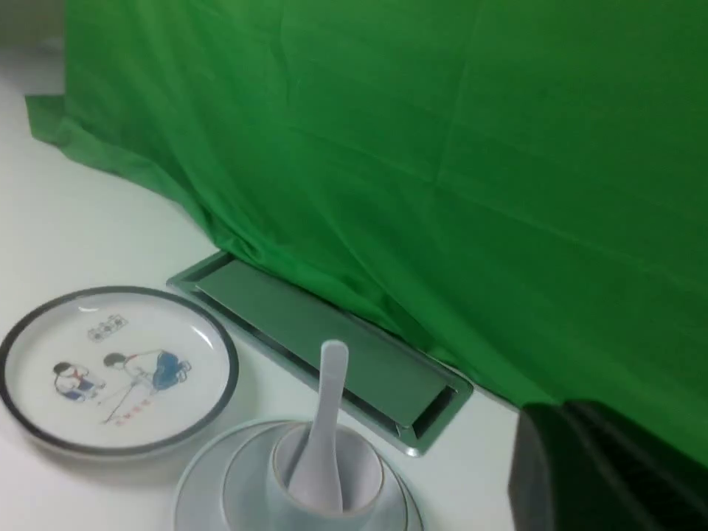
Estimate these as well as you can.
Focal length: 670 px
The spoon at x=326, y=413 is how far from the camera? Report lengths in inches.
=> 17.2 inches
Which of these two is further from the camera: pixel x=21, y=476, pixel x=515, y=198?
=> pixel x=515, y=198
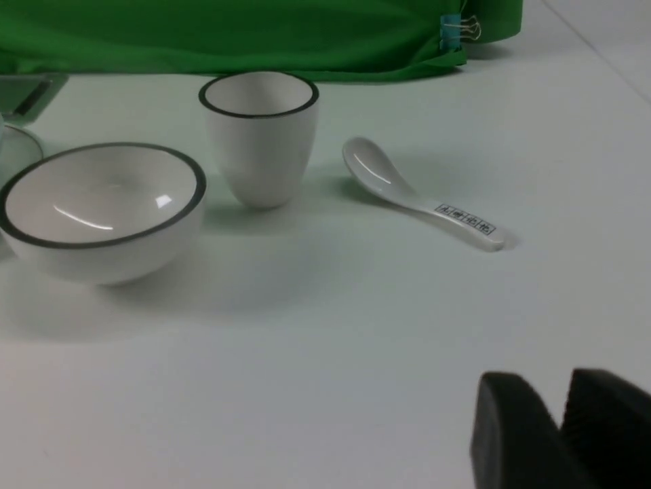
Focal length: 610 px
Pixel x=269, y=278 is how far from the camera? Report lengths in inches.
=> 14.5 inches
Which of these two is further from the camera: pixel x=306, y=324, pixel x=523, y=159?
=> pixel x=523, y=159
